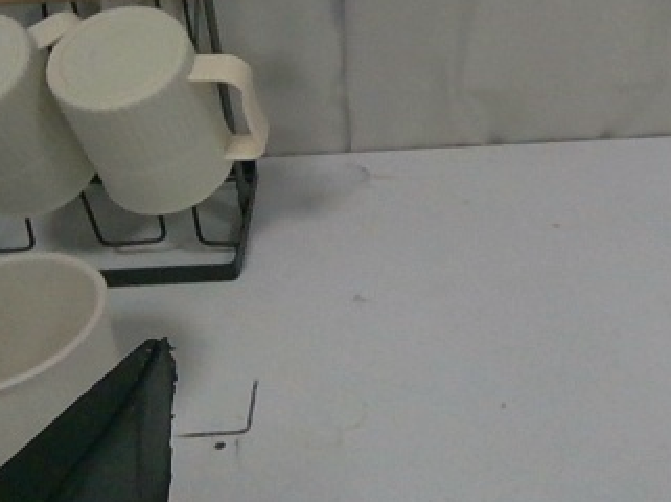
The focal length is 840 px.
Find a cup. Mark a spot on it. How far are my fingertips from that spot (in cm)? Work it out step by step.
Where the fingertips would meet: pixel (478, 343), depth ≈ 10.0 cm
Cup: pixel (134, 93), depth ≈ 41.7 cm
Forward = object depth - fingertip depth = 41.7 - 10.0 = 31.7 cm
Right of the fingertips ≈ -14.7 cm
Down from the fingertips ≈ -5.4 cm
Total distance = sqrt(forward^2 + right^2 + down^2) = sqrt(31.7^2 + (-14.7)^2 + (-5.4)^2) = 35.4 cm
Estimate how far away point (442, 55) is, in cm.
58.7
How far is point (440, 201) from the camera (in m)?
0.586
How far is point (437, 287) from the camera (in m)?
0.507
